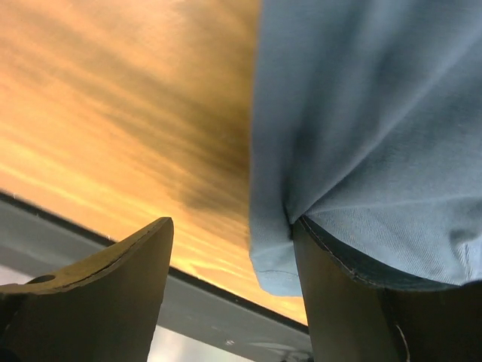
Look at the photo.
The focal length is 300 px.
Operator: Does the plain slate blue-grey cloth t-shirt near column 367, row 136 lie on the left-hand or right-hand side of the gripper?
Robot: right
